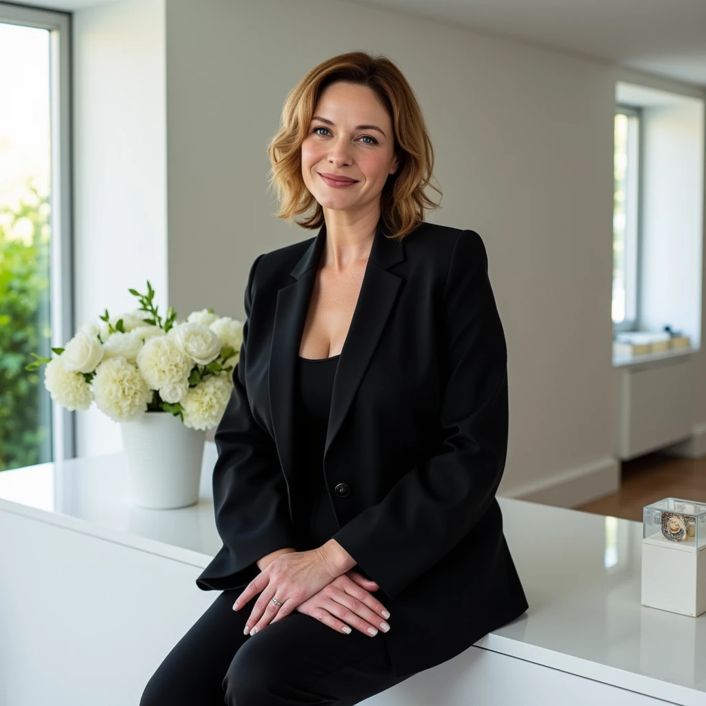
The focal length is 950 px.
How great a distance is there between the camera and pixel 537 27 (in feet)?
14.8

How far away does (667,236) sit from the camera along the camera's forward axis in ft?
21.7

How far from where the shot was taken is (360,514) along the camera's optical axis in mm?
1579

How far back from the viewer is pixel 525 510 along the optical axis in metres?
2.28

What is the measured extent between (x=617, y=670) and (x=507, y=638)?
7.7 inches

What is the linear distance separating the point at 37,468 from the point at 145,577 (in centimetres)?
73

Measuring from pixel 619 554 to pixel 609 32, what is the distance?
3454 mm

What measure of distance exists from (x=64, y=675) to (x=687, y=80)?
5.45 metres

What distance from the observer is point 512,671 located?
1.54m

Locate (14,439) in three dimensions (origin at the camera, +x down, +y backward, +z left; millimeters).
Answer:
(330, -3609, 1291)

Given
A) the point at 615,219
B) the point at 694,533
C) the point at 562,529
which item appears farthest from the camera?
the point at 615,219

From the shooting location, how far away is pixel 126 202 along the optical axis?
3449 millimetres

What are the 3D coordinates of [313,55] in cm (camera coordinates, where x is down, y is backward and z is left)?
(-118, -374, 16)

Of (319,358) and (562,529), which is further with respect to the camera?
(562,529)

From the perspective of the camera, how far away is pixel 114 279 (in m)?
3.53

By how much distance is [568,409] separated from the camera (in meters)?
5.35

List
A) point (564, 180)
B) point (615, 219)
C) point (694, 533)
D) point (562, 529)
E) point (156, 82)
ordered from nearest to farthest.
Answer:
point (694, 533) → point (562, 529) → point (156, 82) → point (564, 180) → point (615, 219)

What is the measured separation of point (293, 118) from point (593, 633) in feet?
3.42

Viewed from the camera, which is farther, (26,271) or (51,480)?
(26,271)

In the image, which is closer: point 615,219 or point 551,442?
point 551,442

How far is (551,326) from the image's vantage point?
17.0 ft

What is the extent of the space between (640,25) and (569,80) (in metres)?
0.67

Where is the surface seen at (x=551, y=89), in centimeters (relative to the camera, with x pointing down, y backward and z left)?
(-141, -508, -107)
